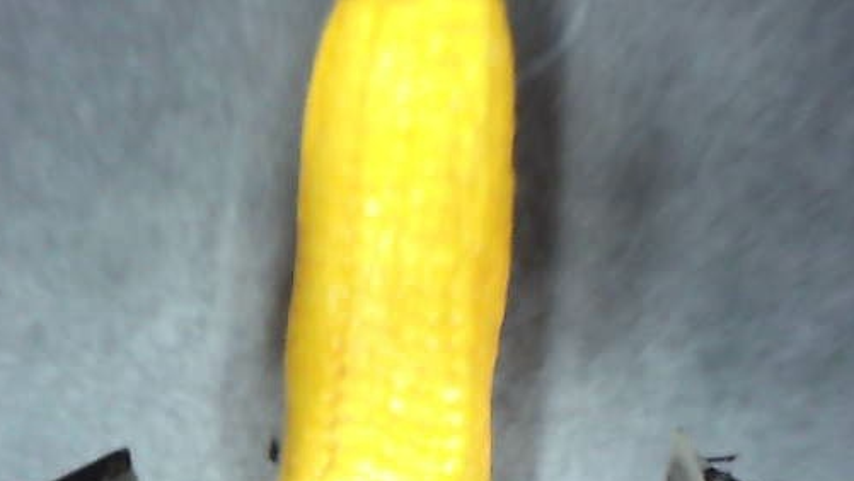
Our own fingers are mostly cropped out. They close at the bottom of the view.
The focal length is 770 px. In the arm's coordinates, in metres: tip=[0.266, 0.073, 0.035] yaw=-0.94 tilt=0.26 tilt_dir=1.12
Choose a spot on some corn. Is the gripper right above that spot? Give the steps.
Corn: pixel (389, 343)
Where the gripper would land: (409, 471)
Offset right in the image ≈ -0.003 m
Offset up in the image ≈ 0.022 m
Image right, in the arm's axes = (cos(yaw), sin(yaw)) = (cos(-0.94), sin(-0.94)) = (0.590, -0.808)
Image up, in the arm's axes = (-sin(yaw), cos(yaw)) = (0.808, 0.590)
Move = offset right × image right + offset up × image up = -0.003 × (0.590, -0.808) + 0.022 × (0.808, 0.590) = (0.016, 0.015) m
Target = tip + move = (0.266, 0.073) + (0.016, 0.015) = (0.282, 0.088) m
Length of the move = √(0.016² + 0.015²) = 0.022 m
Lined up (within 0.02 m)? 0.022 ≥ 0.02, so no
